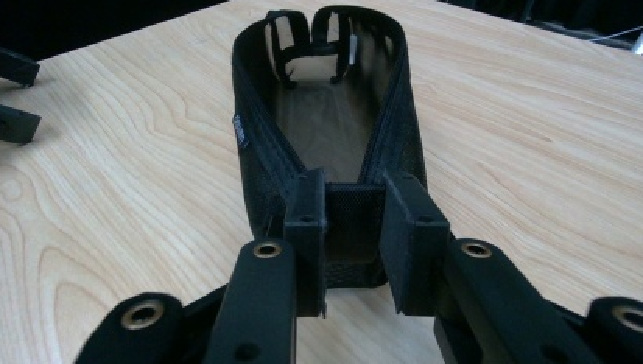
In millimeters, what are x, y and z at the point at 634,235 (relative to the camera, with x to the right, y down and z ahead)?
(169, 29, 183)

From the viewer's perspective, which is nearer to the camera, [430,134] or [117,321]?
[117,321]

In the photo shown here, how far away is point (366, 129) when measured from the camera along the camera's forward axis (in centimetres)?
24.2

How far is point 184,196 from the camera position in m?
0.207

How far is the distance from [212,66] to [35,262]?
0.218 m

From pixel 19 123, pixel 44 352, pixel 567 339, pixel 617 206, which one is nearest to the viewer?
pixel 567 339

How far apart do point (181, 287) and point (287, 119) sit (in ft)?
0.467

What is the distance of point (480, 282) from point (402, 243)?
0.021 meters

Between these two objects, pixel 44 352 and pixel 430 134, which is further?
pixel 430 134

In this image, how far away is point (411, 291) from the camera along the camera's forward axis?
0.080 meters

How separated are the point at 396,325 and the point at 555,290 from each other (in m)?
0.080

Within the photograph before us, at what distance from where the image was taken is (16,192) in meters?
0.212

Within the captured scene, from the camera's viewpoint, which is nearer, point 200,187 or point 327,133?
point 200,187

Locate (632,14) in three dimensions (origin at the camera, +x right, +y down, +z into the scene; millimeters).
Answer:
(1369, -737, 1502)

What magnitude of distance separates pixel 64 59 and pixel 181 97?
0.162 meters

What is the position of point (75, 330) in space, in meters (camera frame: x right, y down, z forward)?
(-0.112, 0.068, 0.151)

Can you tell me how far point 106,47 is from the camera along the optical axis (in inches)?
14.04

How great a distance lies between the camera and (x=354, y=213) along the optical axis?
9.6 centimetres

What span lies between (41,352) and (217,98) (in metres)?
0.202

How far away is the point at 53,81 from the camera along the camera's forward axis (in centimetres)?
30.9

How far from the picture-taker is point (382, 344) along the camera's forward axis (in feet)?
0.477

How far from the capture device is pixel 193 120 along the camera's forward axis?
0.261 m

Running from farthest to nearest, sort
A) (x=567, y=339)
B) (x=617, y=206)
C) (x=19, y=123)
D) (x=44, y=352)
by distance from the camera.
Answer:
(x=19, y=123)
(x=617, y=206)
(x=44, y=352)
(x=567, y=339)
